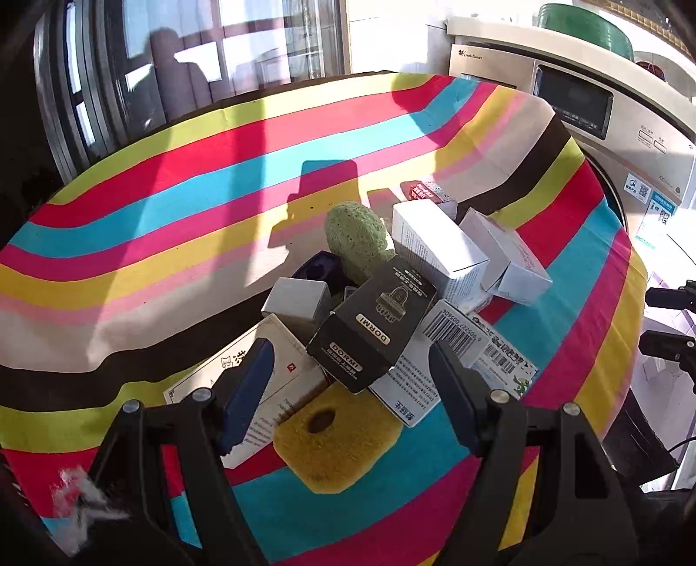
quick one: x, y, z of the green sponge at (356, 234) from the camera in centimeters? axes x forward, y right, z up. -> (20.4, 0.5, 3.2)
